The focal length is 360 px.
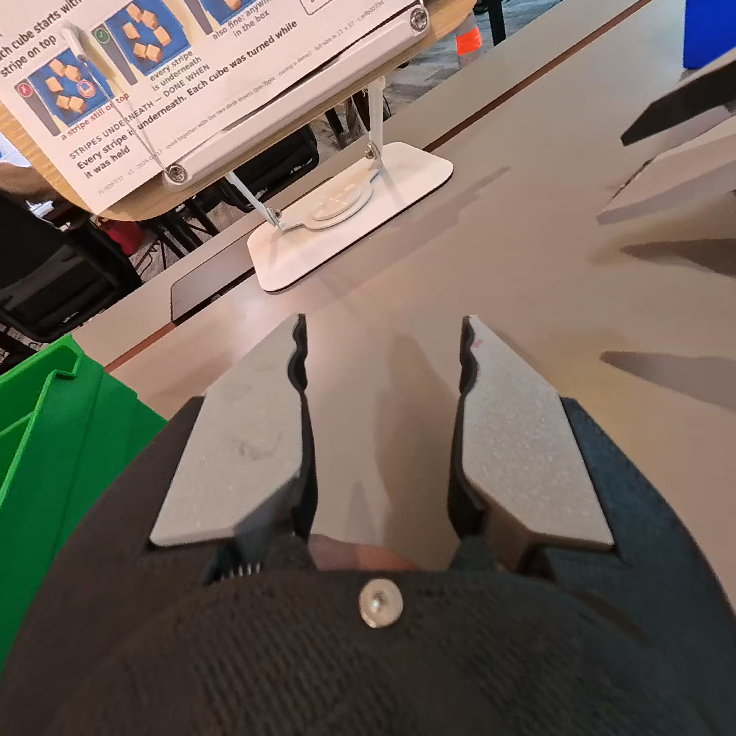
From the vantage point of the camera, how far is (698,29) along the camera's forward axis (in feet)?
0.823

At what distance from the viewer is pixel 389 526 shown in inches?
6.91

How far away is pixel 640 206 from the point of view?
0.130 metres

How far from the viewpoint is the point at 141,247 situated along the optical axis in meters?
3.623

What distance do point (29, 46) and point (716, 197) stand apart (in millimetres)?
411

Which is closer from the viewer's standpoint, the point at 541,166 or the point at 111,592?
the point at 111,592

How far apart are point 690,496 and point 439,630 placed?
0.138 metres

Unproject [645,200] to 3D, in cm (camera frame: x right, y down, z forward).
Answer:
(10.3, -6.2, 12.6)

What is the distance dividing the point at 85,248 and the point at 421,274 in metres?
2.049

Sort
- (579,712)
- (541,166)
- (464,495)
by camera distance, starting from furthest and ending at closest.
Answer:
(541,166)
(464,495)
(579,712)

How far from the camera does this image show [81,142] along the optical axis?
232 mm

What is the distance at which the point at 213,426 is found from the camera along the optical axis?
85mm

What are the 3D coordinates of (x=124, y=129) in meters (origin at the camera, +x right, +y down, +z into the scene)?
(-0.154, -0.152, 0.232)

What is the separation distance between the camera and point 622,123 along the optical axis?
273 mm

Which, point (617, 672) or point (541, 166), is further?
point (541, 166)

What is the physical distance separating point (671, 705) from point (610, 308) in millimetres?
188

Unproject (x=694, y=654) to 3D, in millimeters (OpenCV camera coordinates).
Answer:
(44, 38, 48)

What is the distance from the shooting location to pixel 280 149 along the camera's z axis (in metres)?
1.684

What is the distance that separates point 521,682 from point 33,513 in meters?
0.176

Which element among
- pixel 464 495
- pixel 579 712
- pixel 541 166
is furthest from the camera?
pixel 541 166

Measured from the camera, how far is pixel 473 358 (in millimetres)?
104

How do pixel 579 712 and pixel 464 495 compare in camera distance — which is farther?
pixel 464 495

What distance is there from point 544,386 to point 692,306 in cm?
14.0
